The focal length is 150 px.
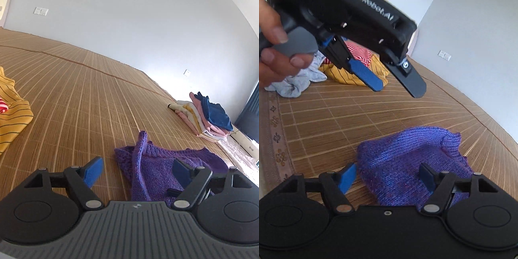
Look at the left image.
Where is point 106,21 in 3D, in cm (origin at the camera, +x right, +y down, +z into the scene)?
(-27.7, -119.1, 132.1)

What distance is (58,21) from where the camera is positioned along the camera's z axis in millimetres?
1173

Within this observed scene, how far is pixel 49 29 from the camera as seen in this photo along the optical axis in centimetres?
120.2

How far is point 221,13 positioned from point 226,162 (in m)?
2.312

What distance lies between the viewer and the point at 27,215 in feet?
0.148

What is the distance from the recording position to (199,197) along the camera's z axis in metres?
0.064

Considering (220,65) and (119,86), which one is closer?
(119,86)

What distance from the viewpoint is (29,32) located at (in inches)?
44.37

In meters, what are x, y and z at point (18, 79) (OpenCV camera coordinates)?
(-0.321, -0.140, 0.322)

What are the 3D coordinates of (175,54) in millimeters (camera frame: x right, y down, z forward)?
(598, -991, 1719)

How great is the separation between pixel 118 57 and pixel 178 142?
1491 millimetres

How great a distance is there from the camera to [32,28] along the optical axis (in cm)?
111.6

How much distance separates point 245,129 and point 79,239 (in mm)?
3432

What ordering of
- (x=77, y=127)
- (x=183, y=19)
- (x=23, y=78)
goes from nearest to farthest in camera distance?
(x=77, y=127) → (x=23, y=78) → (x=183, y=19)

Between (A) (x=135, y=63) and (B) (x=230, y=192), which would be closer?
(B) (x=230, y=192)

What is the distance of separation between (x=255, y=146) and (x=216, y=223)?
9.943ft

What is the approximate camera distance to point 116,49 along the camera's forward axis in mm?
1545

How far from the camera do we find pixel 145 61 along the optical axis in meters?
1.703

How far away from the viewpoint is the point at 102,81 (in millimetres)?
645

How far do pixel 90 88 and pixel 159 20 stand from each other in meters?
1.569

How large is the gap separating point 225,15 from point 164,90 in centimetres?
186.8

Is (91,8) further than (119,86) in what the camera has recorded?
Yes

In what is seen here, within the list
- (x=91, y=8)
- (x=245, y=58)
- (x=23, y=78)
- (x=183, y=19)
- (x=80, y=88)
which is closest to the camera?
(x=23, y=78)
